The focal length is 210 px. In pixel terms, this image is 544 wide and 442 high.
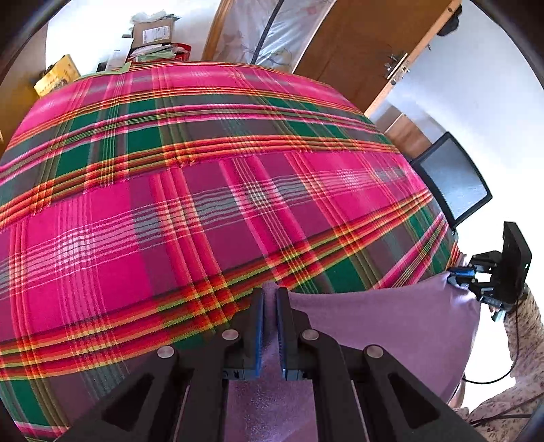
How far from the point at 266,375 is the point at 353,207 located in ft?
0.616

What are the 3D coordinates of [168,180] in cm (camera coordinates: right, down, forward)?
(-8.1, -4.7, 14.8)

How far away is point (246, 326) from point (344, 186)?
0.659 ft

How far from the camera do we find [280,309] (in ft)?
0.330

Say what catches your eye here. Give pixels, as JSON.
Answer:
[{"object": "black chair", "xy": [452, 180]}, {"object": "wooden door", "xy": [367, 57]}]

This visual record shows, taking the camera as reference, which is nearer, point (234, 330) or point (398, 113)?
point (234, 330)

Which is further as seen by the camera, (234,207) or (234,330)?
(234,207)

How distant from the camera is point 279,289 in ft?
0.385

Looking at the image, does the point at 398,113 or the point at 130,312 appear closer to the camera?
the point at 130,312

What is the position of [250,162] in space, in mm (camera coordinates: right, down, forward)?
(-19, -73, 189)

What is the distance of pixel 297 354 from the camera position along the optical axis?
0.227 feet

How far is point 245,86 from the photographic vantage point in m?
0.281

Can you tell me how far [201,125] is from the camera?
192 mm

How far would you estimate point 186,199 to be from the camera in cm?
14.8

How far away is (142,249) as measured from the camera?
4.68 inches

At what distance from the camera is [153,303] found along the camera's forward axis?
0.108m

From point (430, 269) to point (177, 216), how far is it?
0.323m

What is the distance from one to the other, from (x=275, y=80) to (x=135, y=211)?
0.397 meters
